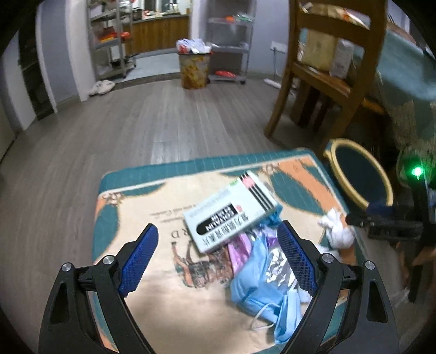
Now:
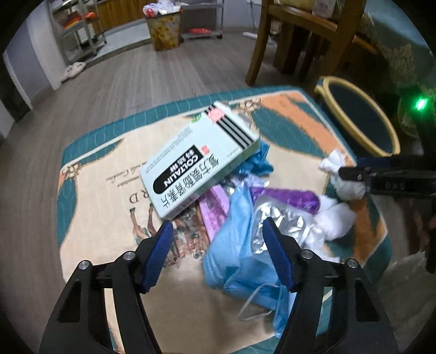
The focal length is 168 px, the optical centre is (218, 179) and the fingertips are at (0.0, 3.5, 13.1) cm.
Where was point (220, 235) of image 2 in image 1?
[246, 267]
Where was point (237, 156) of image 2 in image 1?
[261, 216]
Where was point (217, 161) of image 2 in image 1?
[247, 217]
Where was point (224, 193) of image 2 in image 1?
[248, 239]
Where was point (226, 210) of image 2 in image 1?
[249, 251]
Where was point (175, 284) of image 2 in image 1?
[202, 301]
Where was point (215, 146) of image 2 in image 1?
[246, 206]
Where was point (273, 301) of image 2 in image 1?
[275, 316]
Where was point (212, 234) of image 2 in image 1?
[236, 267]
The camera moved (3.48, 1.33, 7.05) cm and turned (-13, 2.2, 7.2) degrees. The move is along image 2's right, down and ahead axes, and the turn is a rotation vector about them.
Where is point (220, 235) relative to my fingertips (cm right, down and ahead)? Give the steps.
Match in image 1: (246, 267)
Lens distortion: too large to triangulate
Depth by eye ≈ 12.9 cm
Right of the camera ≈ 0.2 cm
Down from the camera ≈ 4.5 cm
Offset = (right, down, depth) − fingertips = (0.2, 4.5, 12.9) − (0.0, 3.5, 13.1) = (0.2, 1.0, -0.2) cm
Between the fingers? yes
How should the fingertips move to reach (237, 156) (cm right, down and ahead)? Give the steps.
Match in image 1: (261, 216)
Lens distortion: too large to triangulate
Depth by eye ≈ 15.6 cm
Right of the camera = (x − centre x) × depth / focal length = (237 − 218) × 15.6 / 168 = 1.8 cm
Down from the camera = (y − centre y) × depth / focal length = (156 − 179) × 15.6 / 168 = -2.1 cm
Offset = (right, down, depth) − fingertips = (1.8, -2.1, 15.6) − (0.0, 3.5, 13.1) = (1.8, -5.6, 2.5) cm
Between the fingers? no
